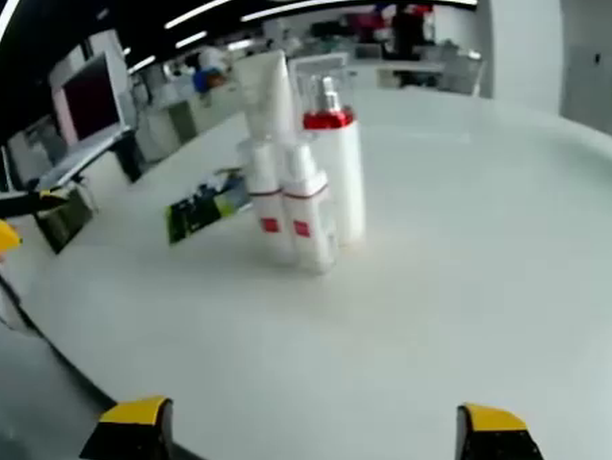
Of the surface at (158, 172) and the surface at (392, 433), the one in front from the camera's view is the surface at (392, 433).
The range from the camera to the surface at (189, 282) is 10.9 inches.
In this image, the depth of the surface at (93, 150) is roughly 21.3 inches.
Relative to the camera, the surface at (484, 284) sits at a depth of 8.3 inches.
distance from the surface at (519, 204) to the surface at (93, 150) is roughly 33.0 inches
The surface at (519, 204) has a depth from the camera of 11.6 inches.
The picture puts the surface at (74, 324) at a depth of 10.1 inches.
